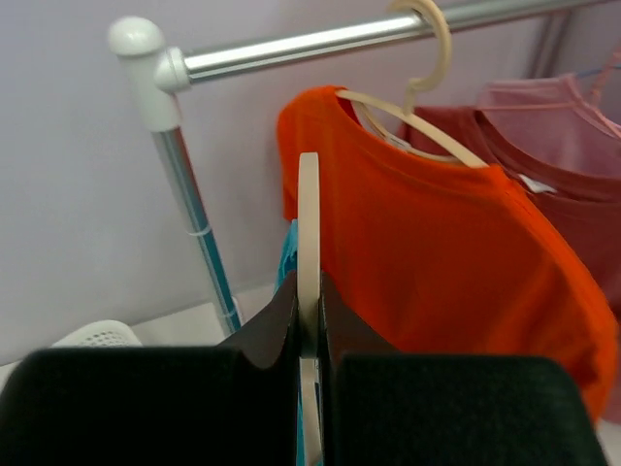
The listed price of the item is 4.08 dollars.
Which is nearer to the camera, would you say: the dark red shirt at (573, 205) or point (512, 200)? point (512, 200)
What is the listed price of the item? The listed price of the item is 4.08 dollars.
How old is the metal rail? The photo cannot show that.
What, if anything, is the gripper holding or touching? A thin, beige, strip-like object.
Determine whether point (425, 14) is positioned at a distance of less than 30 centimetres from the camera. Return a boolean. true
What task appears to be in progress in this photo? Garments appear to be in the process of being hung on or removed from a rack.
